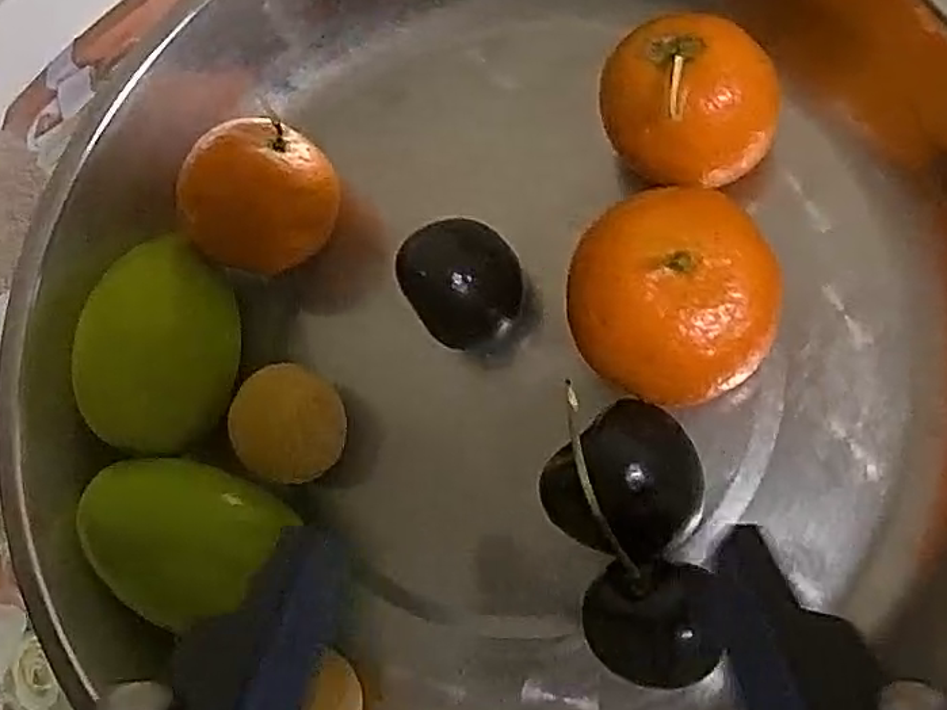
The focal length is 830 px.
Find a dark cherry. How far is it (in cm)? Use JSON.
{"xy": [642, 465], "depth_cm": 14.2}
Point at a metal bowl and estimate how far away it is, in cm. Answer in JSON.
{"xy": [921, 447], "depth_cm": 15.1}
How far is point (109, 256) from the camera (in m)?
0.19
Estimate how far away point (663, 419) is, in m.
0.15
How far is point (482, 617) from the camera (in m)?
0.17
